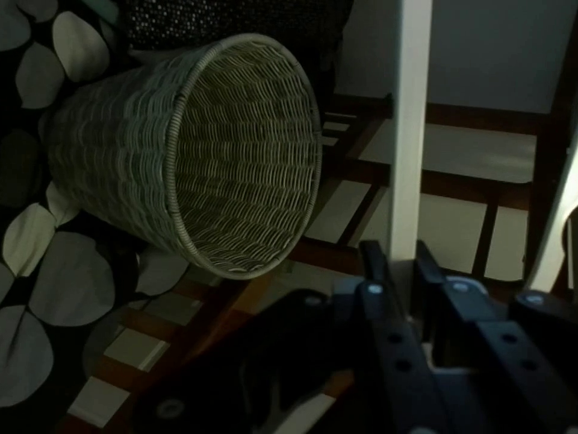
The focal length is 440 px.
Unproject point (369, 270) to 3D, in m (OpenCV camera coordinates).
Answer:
(0.026, 0.017, 0.141)

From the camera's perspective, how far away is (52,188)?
59.1 centimetres

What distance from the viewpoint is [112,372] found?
0.737 metres

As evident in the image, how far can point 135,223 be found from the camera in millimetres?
489

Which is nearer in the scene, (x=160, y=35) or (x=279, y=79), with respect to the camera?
(x=279, y=79)

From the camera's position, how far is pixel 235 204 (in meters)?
0.659

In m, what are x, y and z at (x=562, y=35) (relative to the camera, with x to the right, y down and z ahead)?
(0.746, -0.495, 1.176)

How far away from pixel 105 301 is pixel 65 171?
0.566 feet

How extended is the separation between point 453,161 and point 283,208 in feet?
3.204

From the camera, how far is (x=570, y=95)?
121.8cm

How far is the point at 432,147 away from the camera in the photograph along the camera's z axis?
4.678ft

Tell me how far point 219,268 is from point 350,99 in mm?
1175

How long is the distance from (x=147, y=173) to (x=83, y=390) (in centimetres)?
47.7

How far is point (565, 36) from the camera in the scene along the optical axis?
117.3cm

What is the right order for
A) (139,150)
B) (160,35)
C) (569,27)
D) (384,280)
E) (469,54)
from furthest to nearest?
(469,54) > (569,27) > (160,35) > (139,150) > (384,280)

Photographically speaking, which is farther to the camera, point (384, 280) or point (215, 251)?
point (215, 251)

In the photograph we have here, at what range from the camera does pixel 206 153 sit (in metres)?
0.697

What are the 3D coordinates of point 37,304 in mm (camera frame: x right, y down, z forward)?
(-307, 107, 555)

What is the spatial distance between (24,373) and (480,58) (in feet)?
4.391

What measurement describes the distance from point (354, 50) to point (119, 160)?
118.1cm

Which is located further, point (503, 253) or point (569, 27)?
point (569, 27)

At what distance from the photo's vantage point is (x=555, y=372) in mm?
83

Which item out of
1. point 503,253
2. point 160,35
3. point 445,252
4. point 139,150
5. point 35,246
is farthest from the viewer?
point 445,252
